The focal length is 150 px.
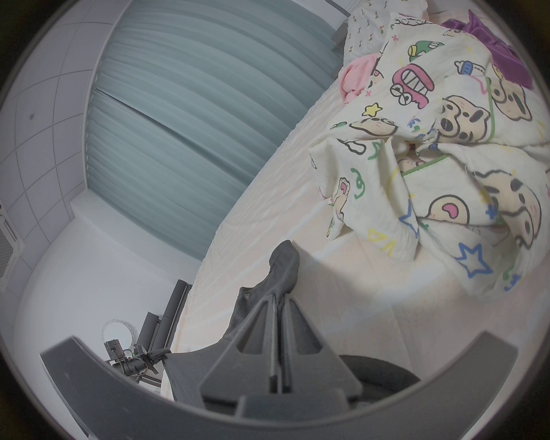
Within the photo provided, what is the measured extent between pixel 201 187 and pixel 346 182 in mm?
1698

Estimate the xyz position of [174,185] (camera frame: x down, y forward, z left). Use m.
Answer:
(-0.405, 1.501, 1.174)

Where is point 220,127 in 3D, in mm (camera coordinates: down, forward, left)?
(-825, 1142, 483)

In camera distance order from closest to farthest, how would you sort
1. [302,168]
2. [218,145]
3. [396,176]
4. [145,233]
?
[396,176] < [302,168] < [218,145] < [145,233]

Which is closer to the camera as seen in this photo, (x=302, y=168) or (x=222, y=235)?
(x=302, y=168)

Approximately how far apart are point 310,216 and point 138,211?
8.259 feet

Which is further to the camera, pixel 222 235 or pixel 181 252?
pixel 181 252

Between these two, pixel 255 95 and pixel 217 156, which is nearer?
pixel 255 95

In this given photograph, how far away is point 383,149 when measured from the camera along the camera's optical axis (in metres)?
0.078

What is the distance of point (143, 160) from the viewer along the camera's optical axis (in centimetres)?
127.7

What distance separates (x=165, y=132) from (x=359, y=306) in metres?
1.806

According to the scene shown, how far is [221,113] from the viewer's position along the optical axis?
1.067 m

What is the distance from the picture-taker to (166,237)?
2.012 meters

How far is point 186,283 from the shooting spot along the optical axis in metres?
1.974

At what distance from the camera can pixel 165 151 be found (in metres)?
1.246

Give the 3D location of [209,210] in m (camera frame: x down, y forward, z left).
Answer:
(-0.110, 1.732, 0.797)

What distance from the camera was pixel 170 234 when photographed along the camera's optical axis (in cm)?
197.7

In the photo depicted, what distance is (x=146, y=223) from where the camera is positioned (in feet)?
5.983

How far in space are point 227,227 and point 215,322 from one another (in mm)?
670

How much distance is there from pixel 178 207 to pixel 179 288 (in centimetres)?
120.4

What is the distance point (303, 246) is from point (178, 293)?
7.908 ft

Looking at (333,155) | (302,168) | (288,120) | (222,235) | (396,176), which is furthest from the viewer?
(288,120)

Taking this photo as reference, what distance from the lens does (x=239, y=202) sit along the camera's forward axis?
1063 mm
